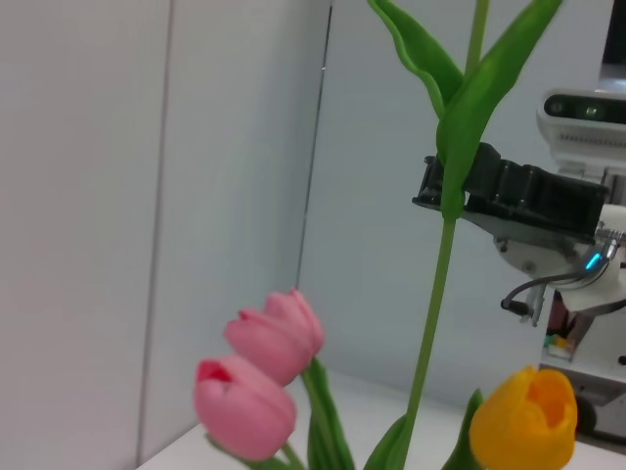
Query: How far away from the viewer does the surface at column 143, row 20 sit? Tell me briefly.
Result: Roughly 58.5 centimetres.
Query: the depth at the surface at column 252, row 262? Tell me briefly.
Result: About 91.3 centimetres.
Query: Could you work out the distance between the surface at column 252, row 262 and the surface at column 312, row 364? Tell me briefly.
Result: ~59.6 centimetres
Query: From the camera, how far is the surface at column 84, row 261? Tell me briefly.
Result: Somewhere near 55.5 centimetres.
Query: Depth of the surface at column 82, row 164 from the viewer? Tell me briefly.
Result: Approximately 53.4 centimetres.
Query: How far does the surface at column 374, row 343 lie from the point of view of this shot? Tell me briefly.
Result: Somewhere near 108.2 centimetres.
